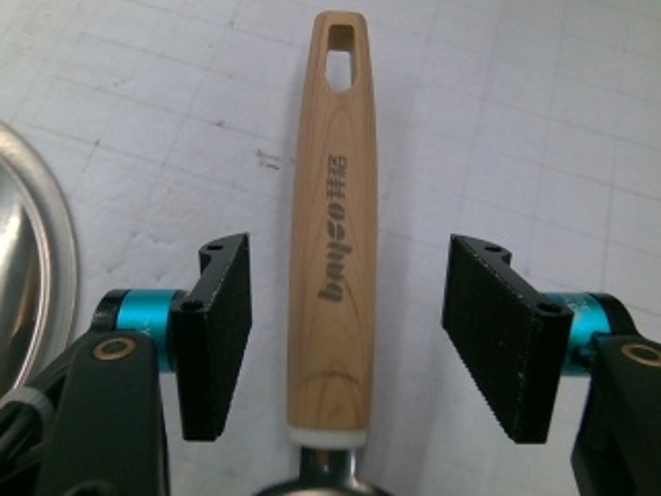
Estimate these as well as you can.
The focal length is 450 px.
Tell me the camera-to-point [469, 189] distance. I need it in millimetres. 149
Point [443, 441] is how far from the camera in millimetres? 125
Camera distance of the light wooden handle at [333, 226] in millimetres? 117
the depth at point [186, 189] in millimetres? 141
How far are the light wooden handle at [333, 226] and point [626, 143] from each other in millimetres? 115
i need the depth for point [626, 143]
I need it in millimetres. 161
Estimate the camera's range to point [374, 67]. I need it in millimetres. 161
